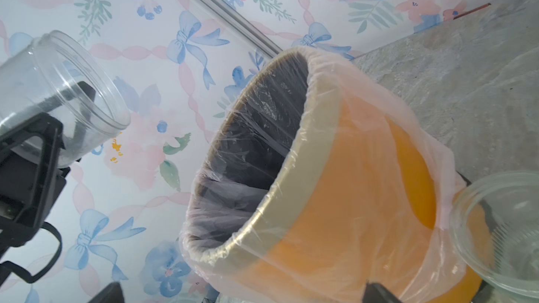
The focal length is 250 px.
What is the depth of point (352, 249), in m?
0.188
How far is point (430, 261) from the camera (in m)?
0.206
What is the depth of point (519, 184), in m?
0.181
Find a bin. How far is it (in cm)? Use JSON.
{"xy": [352, 202], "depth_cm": 17.8}
